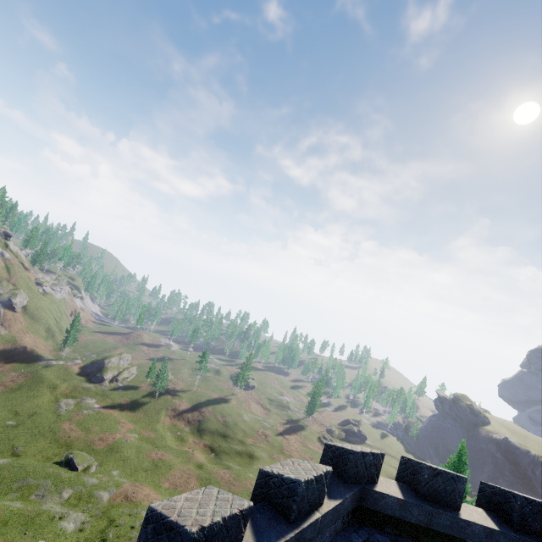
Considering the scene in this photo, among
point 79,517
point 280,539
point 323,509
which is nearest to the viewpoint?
point 280,539

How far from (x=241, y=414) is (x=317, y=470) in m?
78.3

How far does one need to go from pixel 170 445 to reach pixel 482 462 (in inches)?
3341

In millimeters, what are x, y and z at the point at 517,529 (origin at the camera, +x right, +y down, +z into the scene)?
(7665, 8033, 8414)

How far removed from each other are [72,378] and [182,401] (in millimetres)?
26547

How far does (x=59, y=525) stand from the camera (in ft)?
89.2

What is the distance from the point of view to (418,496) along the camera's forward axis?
27.8 ft

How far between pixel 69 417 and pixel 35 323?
41.9 metres

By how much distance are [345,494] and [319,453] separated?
72388 millimetres

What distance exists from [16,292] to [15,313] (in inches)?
239

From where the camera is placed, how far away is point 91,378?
6788 cm

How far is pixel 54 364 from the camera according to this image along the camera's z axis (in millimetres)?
67312

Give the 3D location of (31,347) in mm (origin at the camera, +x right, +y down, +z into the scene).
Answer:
(-61962, 19850, 70188)

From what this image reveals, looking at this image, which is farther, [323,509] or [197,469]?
[197,469]

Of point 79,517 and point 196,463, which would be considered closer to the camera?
point 79,517

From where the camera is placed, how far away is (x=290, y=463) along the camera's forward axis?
23.5ft

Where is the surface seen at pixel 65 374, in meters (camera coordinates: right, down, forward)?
(-49.54, 25.03, 65.38)

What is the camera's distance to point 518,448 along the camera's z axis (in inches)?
2852

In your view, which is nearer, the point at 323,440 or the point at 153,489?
the point at 153,489

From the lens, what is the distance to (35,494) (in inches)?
1255

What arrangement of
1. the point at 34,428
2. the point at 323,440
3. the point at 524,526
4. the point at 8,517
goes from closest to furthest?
1. the point at 524,526
2. the point at 8,517
3. the point at 34,428
4. the point at 323,440

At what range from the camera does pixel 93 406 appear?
57406mm

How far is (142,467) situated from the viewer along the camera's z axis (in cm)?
4447
